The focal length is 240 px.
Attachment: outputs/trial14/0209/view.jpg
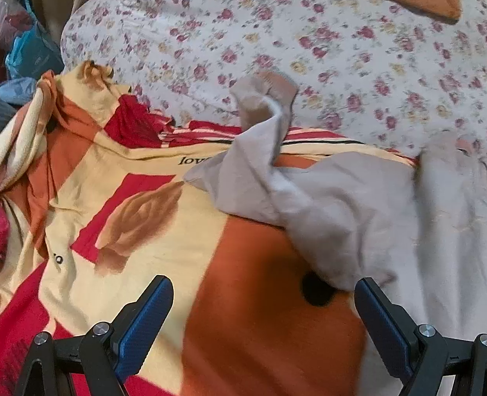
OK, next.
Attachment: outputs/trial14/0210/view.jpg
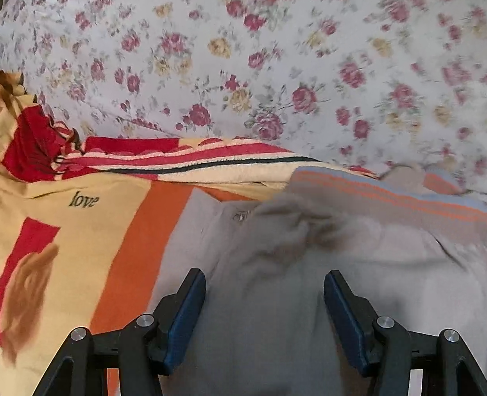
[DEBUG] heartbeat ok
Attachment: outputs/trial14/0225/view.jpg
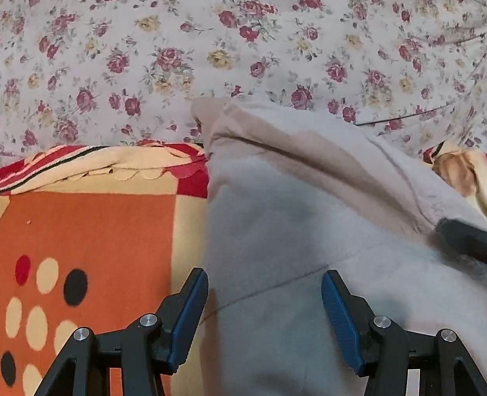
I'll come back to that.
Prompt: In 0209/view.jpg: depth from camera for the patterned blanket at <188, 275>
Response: 7.1 inches.

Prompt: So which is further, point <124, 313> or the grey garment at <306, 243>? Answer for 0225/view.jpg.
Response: Point <124, 313>.

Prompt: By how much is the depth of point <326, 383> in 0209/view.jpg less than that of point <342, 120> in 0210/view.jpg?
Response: 4.5 inches.

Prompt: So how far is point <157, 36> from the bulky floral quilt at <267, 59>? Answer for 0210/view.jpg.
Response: 5.3 inches.

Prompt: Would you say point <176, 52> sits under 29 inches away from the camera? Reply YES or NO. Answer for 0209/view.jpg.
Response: YES.

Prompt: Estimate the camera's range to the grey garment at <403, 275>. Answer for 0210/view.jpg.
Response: 4.9 inches.

